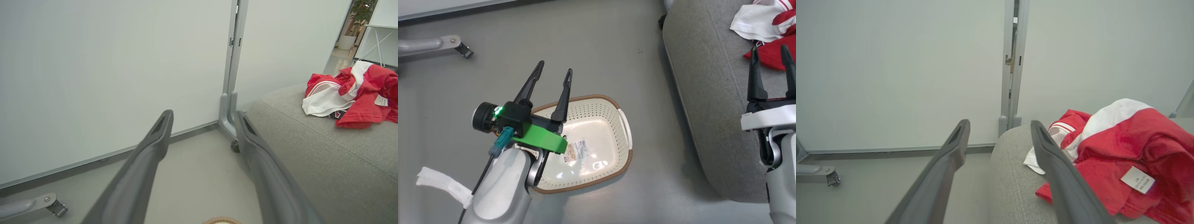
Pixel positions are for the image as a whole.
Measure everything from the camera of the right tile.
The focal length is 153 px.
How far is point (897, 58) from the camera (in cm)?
55.3
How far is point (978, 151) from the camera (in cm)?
82.1
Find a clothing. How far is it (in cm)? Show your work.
Location: (1122, 149)
Endpoints: (1120, 99), (1120, 213)
Apparent size = 213 − 99 = 114 px
True size ≈ 15.8 cm
Depth = focal length × true size ÷ apparent size = 153 × 15.8 ÷ 114 = 21.2 cm
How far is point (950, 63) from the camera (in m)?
0.58
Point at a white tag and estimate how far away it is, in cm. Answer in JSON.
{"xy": [1137, 179], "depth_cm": 18.7}
